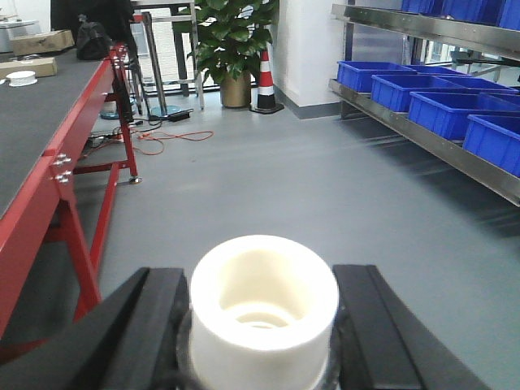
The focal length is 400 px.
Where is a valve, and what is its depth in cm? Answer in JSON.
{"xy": [264, 305], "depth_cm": 11.0}
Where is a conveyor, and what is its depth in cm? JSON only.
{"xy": [32, 122], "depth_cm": 120.5}
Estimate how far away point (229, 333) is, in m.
0.085
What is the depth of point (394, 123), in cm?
233.3
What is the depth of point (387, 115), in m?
2.411
